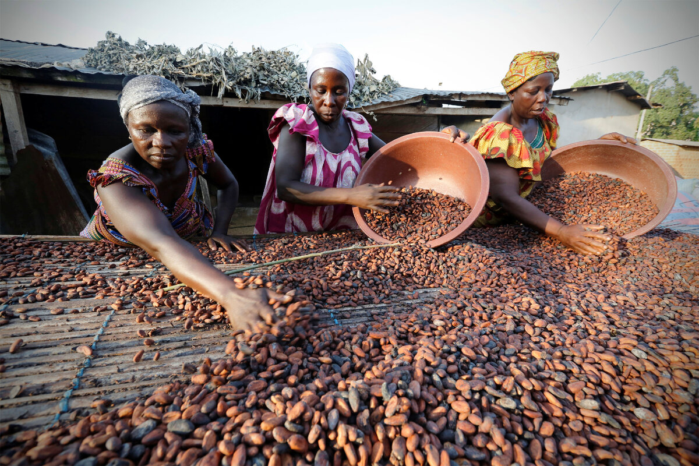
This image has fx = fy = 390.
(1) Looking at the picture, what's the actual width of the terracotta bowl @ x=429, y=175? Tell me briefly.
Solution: About 0.5 m.
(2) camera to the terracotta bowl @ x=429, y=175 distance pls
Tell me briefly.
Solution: Its depth is about 1.5 m.
